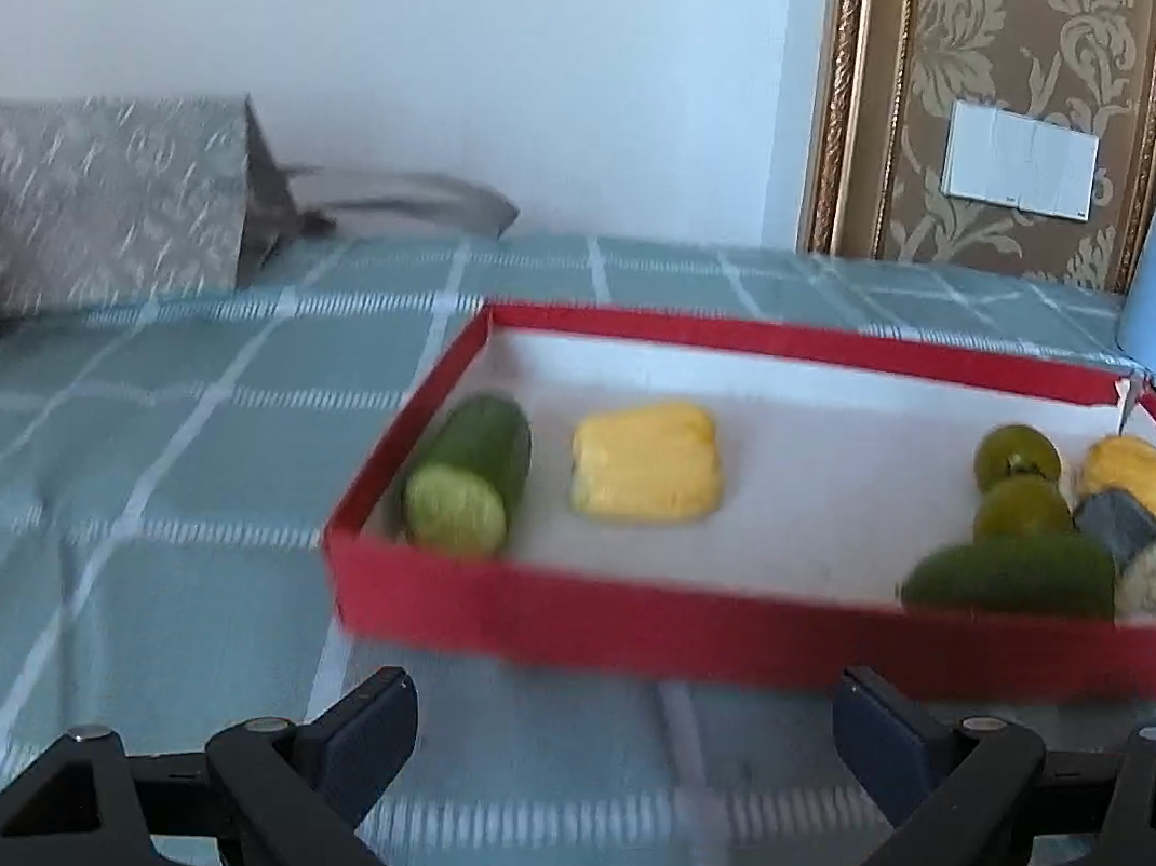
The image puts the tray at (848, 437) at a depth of 323 millimeters.
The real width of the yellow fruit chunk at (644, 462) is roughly 46 millimeters.
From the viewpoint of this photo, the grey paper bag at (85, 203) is 375 millimeters away.
